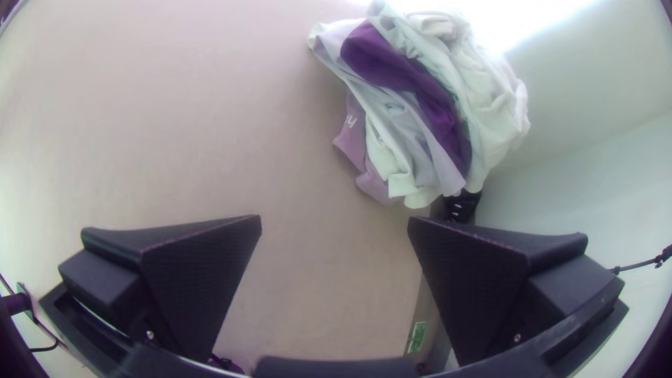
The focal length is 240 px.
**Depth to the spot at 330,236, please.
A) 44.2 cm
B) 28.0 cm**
B) 28.0 cm

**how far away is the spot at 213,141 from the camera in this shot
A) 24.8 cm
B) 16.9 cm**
A) 24.8 cm

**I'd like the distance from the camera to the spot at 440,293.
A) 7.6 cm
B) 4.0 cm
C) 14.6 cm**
A) 7.6 cm

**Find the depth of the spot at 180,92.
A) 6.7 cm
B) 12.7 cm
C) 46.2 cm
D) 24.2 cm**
D) 24.2 cm

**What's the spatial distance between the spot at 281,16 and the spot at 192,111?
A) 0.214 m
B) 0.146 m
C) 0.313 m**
A) 0.214 m

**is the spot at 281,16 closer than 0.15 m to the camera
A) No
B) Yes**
A) No

